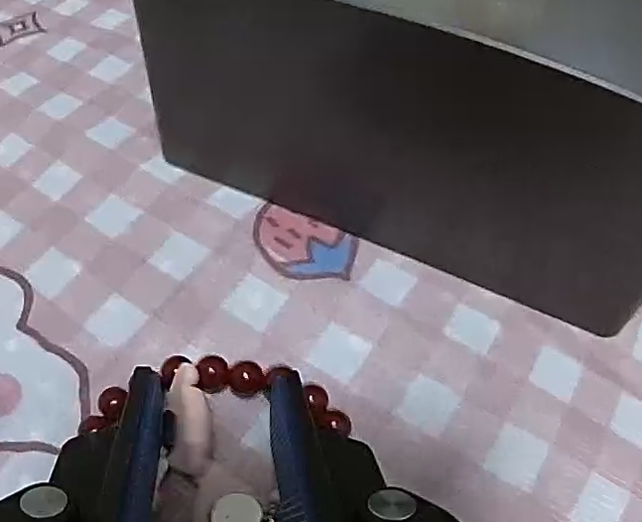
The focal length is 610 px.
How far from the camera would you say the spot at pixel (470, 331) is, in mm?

Depth: 144 mm.

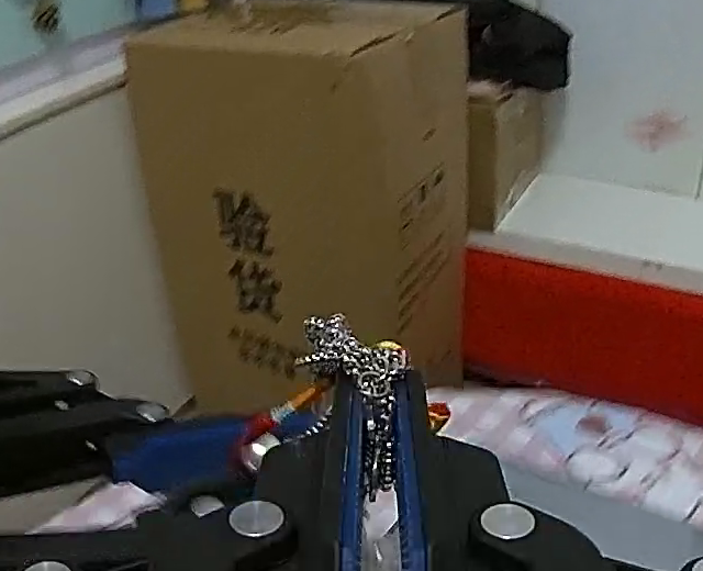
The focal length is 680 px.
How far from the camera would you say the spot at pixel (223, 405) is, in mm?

Depth: 1289 mm.

